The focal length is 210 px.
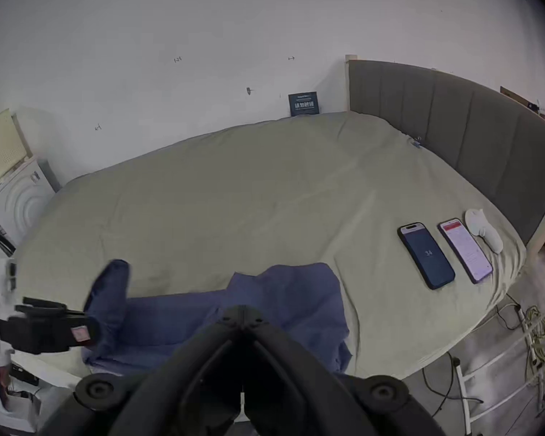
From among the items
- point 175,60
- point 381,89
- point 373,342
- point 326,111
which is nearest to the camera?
point 373,342

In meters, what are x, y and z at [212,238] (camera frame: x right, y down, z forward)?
(-0.128, 0.044, 0.425)

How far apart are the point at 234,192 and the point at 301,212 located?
195mm

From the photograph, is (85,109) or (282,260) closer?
(282,260)

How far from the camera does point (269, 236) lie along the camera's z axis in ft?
1.36

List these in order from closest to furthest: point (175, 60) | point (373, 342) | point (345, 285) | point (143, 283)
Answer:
point (373, 342)
point (345, 285)
point (143, 283)
point (175, 60)

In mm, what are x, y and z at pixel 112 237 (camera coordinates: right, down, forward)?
(-446, 57, 457)

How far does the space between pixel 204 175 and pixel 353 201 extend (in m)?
0.46

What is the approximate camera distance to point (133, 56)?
70.5cm

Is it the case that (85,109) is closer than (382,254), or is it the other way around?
(382,254)

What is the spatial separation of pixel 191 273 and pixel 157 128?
1.05 metres

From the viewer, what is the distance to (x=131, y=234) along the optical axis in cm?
46.0

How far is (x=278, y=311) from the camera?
256mm

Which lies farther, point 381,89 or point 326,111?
point 326,111

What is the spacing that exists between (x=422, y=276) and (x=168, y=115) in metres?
1.30

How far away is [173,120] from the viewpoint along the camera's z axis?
3.308 feet

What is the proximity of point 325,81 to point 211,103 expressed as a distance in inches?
26.70

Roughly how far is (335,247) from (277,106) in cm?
100.9

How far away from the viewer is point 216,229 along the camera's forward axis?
1.461 ft

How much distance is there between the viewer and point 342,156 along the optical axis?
60.6 centimetres

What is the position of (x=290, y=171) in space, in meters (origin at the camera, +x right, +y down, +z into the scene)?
(0.053, -0.135, 0.587)

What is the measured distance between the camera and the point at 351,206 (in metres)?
0.45

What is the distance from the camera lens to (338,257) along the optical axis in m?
0.36
